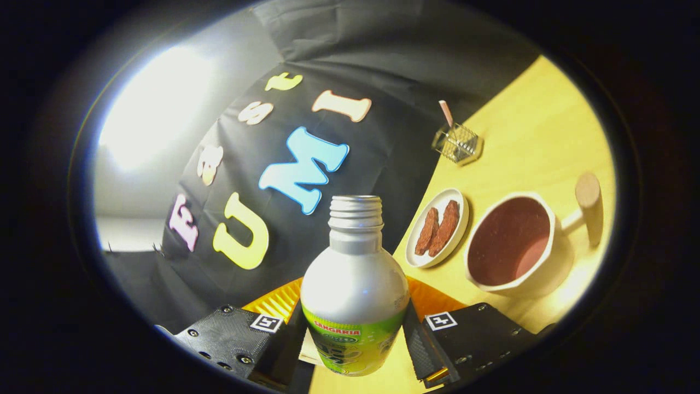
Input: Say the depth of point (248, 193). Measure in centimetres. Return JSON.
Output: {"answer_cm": 66.9}
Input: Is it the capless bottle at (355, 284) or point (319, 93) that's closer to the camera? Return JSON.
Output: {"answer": "capless bottle at (355, 284)"}
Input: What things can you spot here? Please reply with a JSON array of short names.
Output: ["bottle", "gripper fingers", "pot with wooden handle", "white plate with reddish-brown food", "metal holder", "colourful letters", "black cloth", "table", "bright light"]
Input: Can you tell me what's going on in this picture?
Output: A fisheye view shows a gripper around a silver and green bottle, with a pot and a plate of food on a wooden table and colourful letters on a dark cloth behind.
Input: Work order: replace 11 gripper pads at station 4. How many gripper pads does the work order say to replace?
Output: The work order says to replace 11 gripper pads.
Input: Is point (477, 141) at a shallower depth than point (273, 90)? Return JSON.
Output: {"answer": true}
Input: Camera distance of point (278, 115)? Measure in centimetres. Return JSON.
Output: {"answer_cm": 75.0}
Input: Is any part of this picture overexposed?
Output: Yes, a bright light at the upper left is blown out to white.
